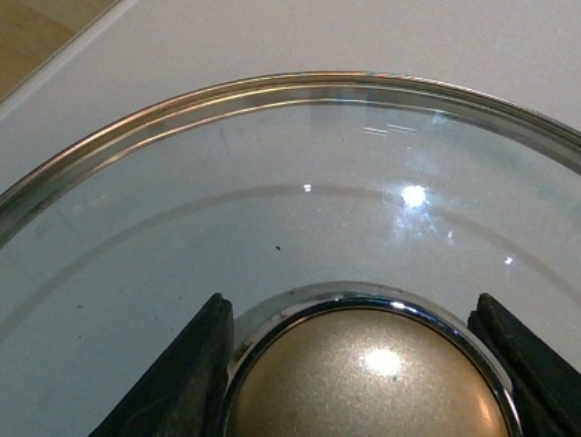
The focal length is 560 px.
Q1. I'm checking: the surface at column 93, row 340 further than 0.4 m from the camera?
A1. no

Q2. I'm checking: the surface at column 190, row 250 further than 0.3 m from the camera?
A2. no

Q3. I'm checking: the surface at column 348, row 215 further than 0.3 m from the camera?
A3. no

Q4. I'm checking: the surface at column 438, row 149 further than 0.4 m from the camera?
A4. no

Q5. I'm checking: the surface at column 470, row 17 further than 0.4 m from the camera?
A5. no

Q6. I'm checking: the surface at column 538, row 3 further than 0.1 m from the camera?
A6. yes

